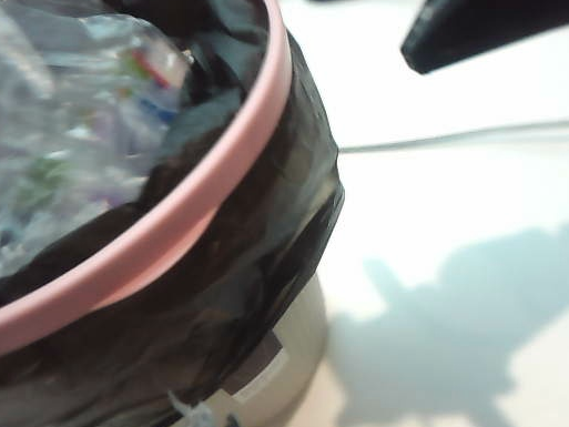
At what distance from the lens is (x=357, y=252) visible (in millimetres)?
449

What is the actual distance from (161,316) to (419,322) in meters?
0.27

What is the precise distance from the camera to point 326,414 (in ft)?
1.23

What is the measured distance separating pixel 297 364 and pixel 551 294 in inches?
7.82

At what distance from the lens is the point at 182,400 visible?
23.6 cm

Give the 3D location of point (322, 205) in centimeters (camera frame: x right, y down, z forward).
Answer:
(1.9, -0.4, 26.1)

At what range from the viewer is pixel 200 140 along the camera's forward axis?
181mm

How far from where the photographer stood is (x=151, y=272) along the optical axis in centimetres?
15.8

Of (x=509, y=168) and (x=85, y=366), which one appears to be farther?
(x=509, y=168)

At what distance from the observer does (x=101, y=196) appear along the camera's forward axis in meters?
0.17

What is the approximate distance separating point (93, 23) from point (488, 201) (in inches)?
13.67

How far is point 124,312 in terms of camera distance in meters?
0.17

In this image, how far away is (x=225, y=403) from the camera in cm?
31.7

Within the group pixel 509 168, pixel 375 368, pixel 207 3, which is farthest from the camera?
pixel 509 168

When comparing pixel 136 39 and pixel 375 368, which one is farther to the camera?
pixel 375 368

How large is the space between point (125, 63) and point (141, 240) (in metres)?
0.12

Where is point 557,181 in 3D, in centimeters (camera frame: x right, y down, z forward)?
(23.3, -2.7, 44.4)

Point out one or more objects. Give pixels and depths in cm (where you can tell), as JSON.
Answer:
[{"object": "pink ring lid", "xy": [179, 214]}, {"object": "bag", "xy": [234, 297], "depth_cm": 21.1}]
